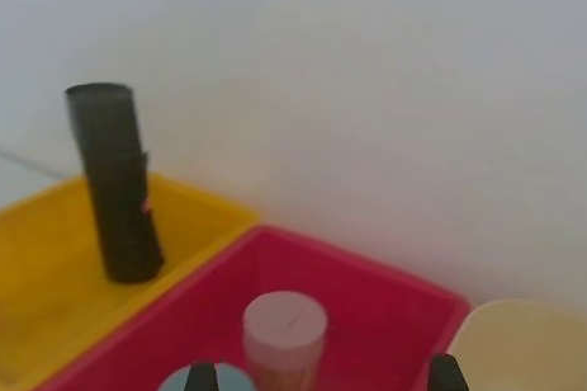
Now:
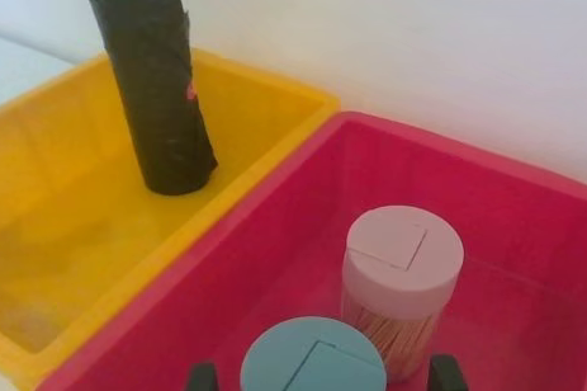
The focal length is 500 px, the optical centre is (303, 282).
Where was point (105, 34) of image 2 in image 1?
[84, 165]
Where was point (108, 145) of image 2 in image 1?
[77, 244]
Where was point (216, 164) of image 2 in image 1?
[163, 262]
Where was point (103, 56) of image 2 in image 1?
[80, 177]
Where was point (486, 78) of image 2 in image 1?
[365, 204]
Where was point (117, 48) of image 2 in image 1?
[91, 174]
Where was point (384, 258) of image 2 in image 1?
[270, 324]
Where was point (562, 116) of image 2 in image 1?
[418, 232]
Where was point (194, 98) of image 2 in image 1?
[148, 211]
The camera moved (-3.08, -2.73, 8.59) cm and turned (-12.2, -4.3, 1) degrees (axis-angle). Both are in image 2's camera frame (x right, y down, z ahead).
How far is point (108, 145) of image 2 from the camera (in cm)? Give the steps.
Match in image 1: (77, 244)
Lens distortion: small
Corrected for the turn = (77, 244) rotated by (12.2, 4.3, -1) degrees = (112, 140)
Disparity in y = 140 - 145 = -5 px, too small to triangulate
Estimated depth ~ 37.0 cm
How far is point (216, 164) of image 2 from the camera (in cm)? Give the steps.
Match in image 1: (163, 262)
Lens distortion: small
Corrected for the turn = (163, 262) rotated by (12.2, 4.3, -1) degrees = (198, 156)
Disparity in x = 198 - 216 = -18 px
Pixels from centre = 198 - 303 = -105 px
Depth = (focal length * move right - pixels from centre * move ahead) / disparity = (500 * (-3.08) - (-105) * 8.59) / (-18) = (-1540 - (-901.95)) / (-18) = -638.05 / (-18) = 35.4 cm
